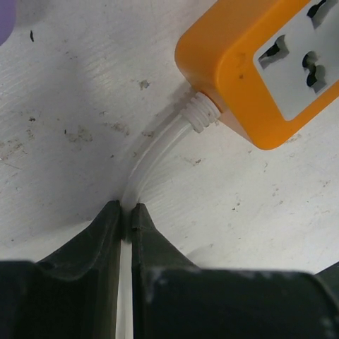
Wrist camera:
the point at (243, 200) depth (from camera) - 7.2in
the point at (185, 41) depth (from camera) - 4.4in
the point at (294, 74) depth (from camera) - 4.1in
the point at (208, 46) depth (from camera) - 3.9in
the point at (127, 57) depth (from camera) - 4.5in
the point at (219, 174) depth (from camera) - 6.5in
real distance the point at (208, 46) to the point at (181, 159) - 2.4in
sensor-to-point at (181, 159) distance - 5.9in
